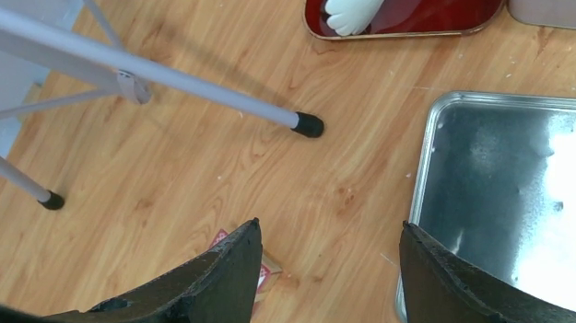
<question>The red tray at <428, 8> right of the gripper?</question>
<answer>Yep.</answer>
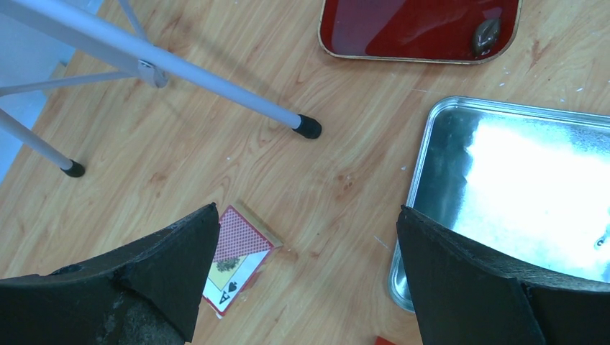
<question>The red tray at <403, 30> right of the gripper?</question>
<answer>Yep.</answer>
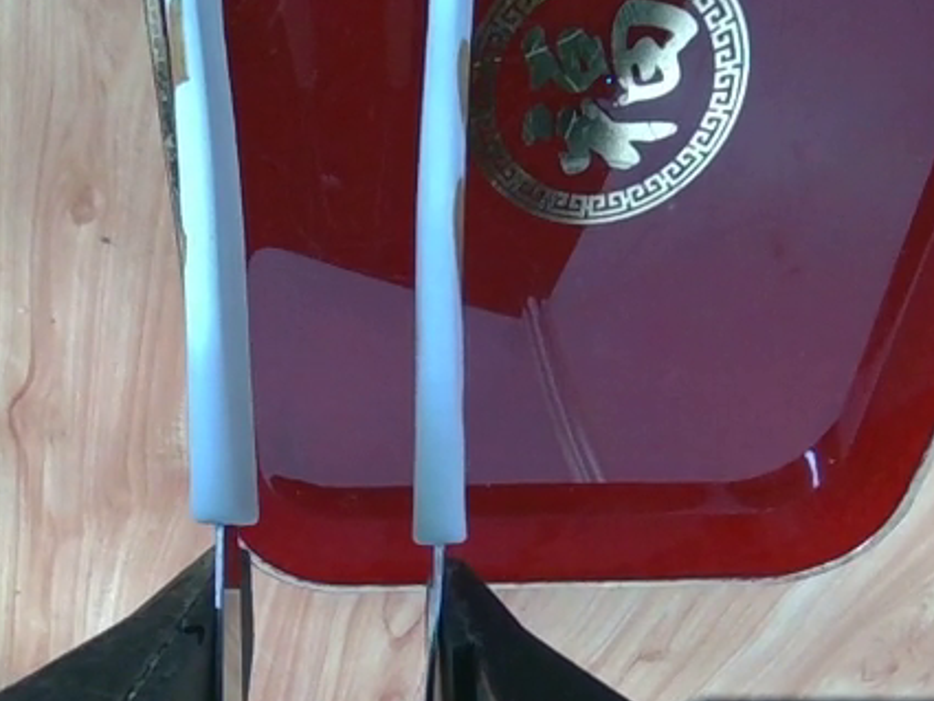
<question>The red tray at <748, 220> right of the gripper?</question>
<answer>Yep.</answer>
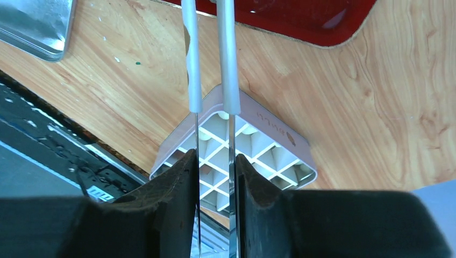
<question>The glossy red tray at <322, 22> right of the gripper?</question>
<answer>Yep.</answer>
